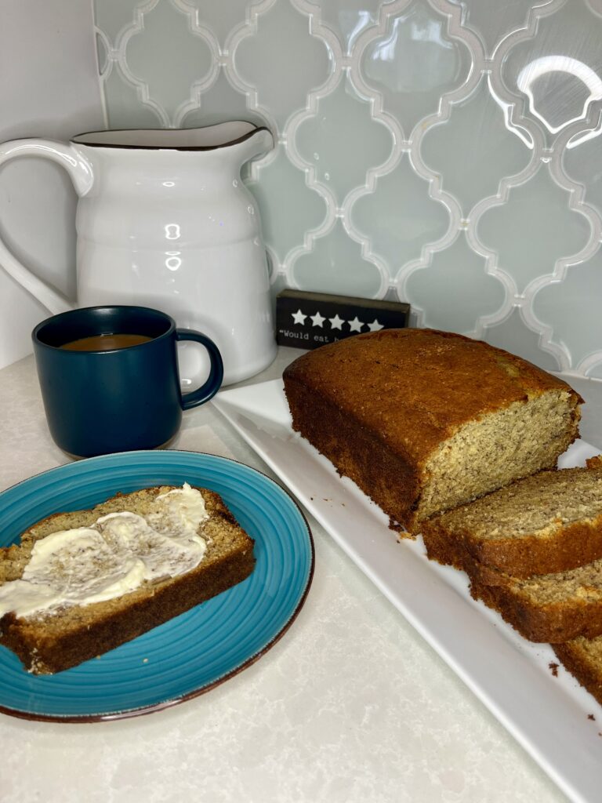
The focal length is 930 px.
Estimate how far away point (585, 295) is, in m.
0.68
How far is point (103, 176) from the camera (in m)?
0.62
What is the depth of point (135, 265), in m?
0.64
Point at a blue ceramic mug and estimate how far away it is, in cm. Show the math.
Location: (116, 378)
Edges: (39, 378), (223, 376)
Apparent size = sqrt((223 - 39)^2 + (378 - 376)^2) = 184 px
Physical size: about 11.5 cm
Distance = focal length * physical size / apparent size = 930 * 11.5 / 184 = 58.1 cm
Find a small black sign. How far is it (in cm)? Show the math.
Location: (332, 317)
Edges: (276, 321), (407, 314)
Apparent size = sqrt((407 - 276)^2 + (321 - 314)^2) = 131 px
Physical size: about 10.4 cm
Distance = focal length * physical size / apparent size = 930 * 10.4 / 131 = 73.8 cm
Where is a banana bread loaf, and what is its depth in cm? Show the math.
Location: (428, 416)
Edges: (288, 401), (577, 433)
Apparent size = sqrt((577 - 288)^2 + (433 - 401)^2) = 291 px
Physical size: about 18.2 cm
Distance = focal length * physical size / apparent size = 930 * 18.2 / 291 = 58.2 cm
